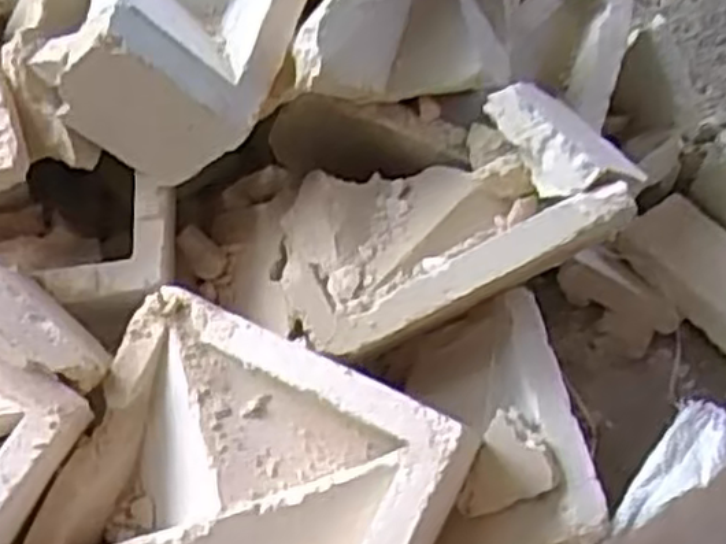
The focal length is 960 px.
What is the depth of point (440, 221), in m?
0.551
